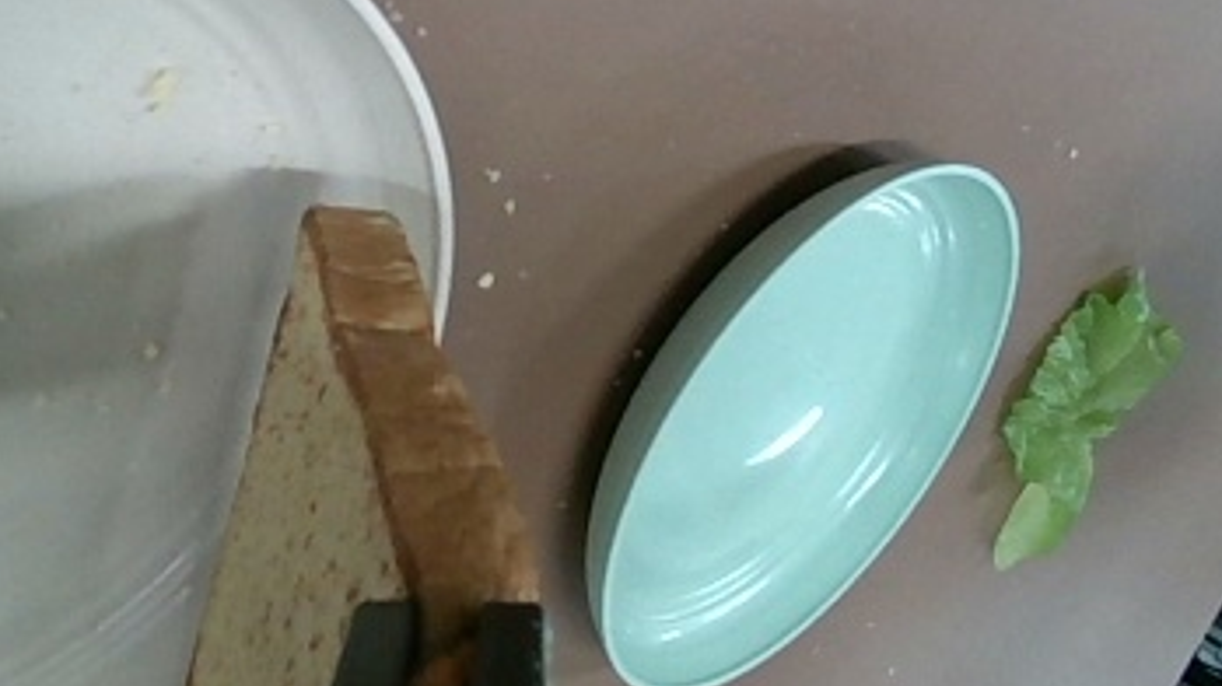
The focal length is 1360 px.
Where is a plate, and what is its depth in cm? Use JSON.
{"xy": [793, 418], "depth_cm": 46.5}
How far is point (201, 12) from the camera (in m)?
0.231
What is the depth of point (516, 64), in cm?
30.5
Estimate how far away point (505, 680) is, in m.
0.140
